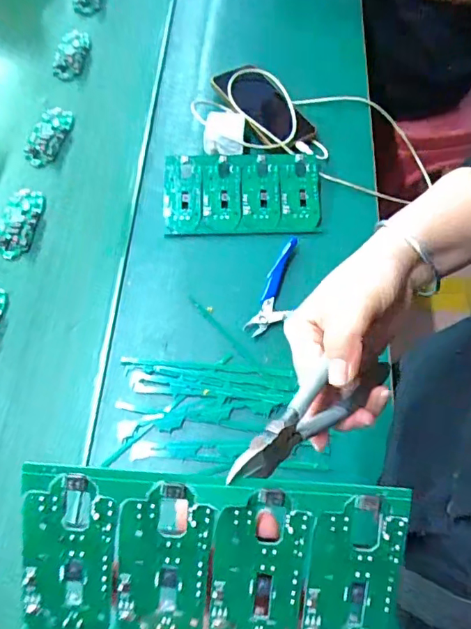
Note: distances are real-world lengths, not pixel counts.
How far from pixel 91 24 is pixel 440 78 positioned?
0.64 m

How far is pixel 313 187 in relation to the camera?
0.61 metres

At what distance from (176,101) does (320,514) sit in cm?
59.8

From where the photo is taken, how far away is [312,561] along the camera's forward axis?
0.815 ft

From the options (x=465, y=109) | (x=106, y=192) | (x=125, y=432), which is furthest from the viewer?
(x=465, y=109)

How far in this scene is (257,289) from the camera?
1.835ft

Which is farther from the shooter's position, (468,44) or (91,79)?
(468,44)

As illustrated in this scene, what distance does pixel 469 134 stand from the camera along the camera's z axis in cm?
102.9

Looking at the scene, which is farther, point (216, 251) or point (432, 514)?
point (216, 251)

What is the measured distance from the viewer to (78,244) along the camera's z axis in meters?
0.59

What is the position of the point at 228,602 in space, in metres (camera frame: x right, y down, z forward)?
(-0.003, 0.147, 0.253)

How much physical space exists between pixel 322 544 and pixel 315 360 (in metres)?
0.10

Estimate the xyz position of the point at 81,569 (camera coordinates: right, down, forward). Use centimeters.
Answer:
(-7.8, 13.0, 25.1)

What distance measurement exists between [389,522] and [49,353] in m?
0.41

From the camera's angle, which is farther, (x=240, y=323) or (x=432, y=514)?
(x=240, y=323)

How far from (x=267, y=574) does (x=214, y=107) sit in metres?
0.56

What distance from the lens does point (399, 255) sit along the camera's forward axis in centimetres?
31.5

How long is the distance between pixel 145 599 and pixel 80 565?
0.04 metres

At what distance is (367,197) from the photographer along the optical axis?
624 millimetres

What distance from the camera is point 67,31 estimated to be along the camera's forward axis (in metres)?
0.73

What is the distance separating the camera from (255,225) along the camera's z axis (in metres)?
0.59

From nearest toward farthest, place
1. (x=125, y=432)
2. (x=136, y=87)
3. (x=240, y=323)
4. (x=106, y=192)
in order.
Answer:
(x=125, y=432)
(x=240, y=323)
(x=106, y=192)
(x=136, y=87)

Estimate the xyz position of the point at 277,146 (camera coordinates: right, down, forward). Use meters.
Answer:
(0.053, -0.210, 0.616)
